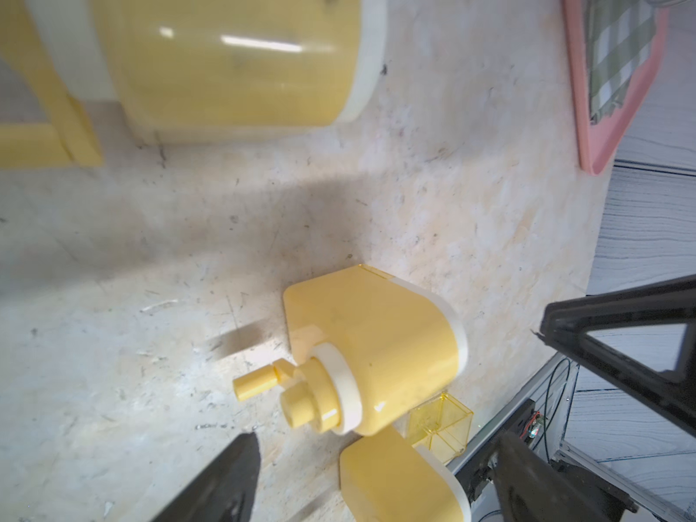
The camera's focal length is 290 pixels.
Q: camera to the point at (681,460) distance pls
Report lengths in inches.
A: 18.9
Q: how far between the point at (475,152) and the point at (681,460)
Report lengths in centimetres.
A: 69.4
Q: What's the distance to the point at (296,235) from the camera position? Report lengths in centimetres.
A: 16.0
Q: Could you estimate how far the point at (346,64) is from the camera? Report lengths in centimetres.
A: 6.9
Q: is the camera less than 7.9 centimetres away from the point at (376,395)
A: No.
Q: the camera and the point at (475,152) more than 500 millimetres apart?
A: No.
